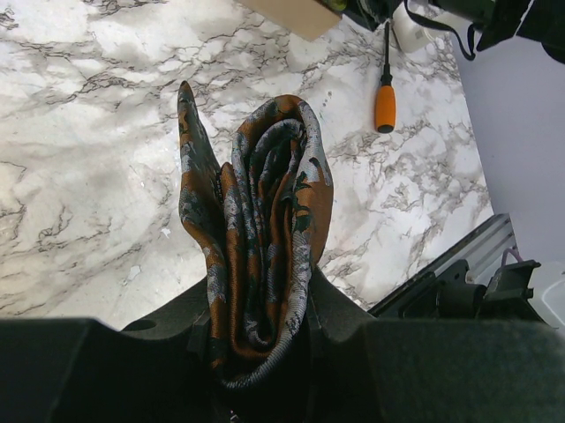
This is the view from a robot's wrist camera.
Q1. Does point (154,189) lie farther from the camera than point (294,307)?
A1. Yes

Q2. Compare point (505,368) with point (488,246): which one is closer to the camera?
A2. Point (505,368)

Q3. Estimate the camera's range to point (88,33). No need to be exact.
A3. Roughly 0.27 meters

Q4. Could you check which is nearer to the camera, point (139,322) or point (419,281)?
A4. Point (139,322)

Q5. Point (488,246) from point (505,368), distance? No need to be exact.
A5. Roughly 0.72 meters

